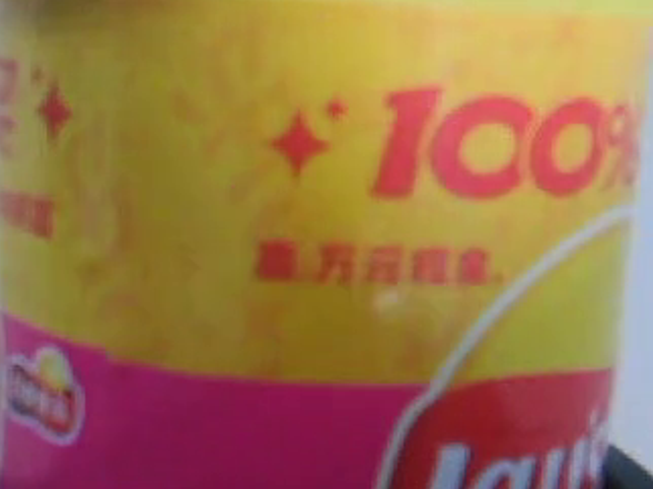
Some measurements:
- point column 21, row 171 depth from viewpoint: 7.9 cm
- distance from camera to point column 138, row 315: 7.3 cm
- point column 21, row 171 ↔ point column 495, row 9 distance: 3.9 cm
